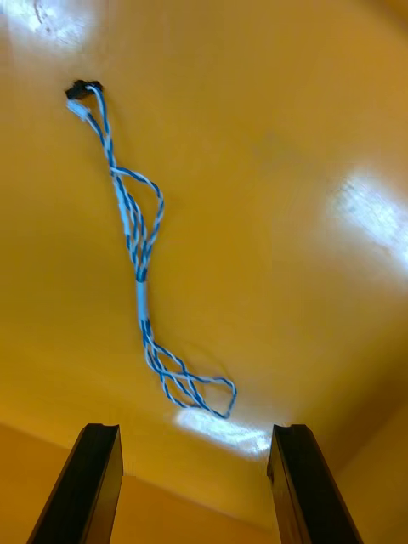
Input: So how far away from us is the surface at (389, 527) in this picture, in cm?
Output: The surface at (389, 527) sits about 17.5 cm away.
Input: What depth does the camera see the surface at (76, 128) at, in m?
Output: That's 0.141 m.
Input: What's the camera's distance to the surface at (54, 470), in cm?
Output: Roughly 18.8 cm.
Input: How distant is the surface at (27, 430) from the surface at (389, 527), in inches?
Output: Approximately 8.1 in.
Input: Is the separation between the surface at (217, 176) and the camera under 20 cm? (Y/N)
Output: Y
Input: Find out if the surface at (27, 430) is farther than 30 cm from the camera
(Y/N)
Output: N
